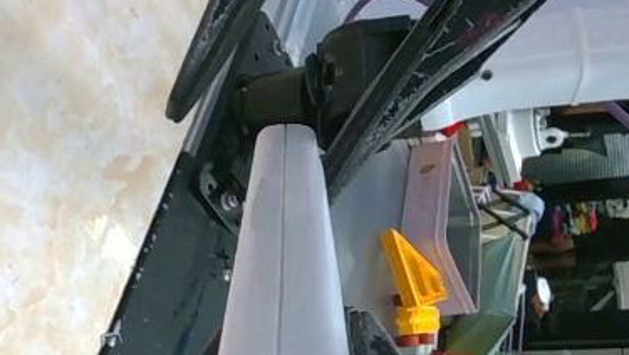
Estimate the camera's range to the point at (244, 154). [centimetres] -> Looks like 55.7 cm.
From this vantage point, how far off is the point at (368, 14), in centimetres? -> The camera is 87.9 cm from the point at (368, 14).
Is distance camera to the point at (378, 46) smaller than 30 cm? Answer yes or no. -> No
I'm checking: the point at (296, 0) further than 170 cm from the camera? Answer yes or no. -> No
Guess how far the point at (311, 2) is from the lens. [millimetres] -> It's roughly 750 mm from the lens.
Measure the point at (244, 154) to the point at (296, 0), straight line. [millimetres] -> They're about 226 mm apart.
